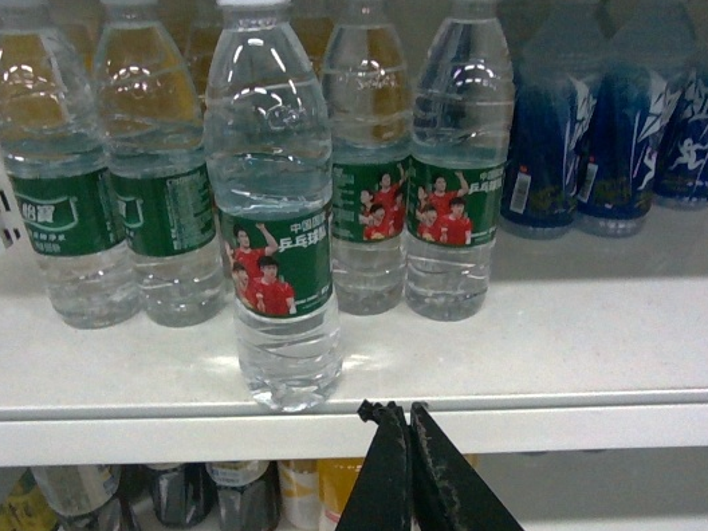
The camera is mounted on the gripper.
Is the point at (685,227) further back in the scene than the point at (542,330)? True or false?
true
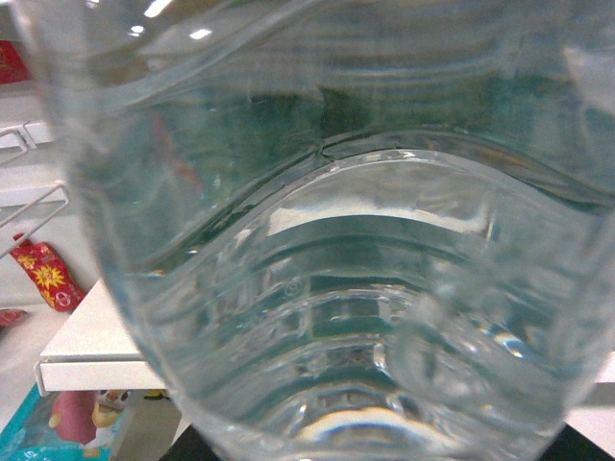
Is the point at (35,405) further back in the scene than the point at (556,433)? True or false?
true
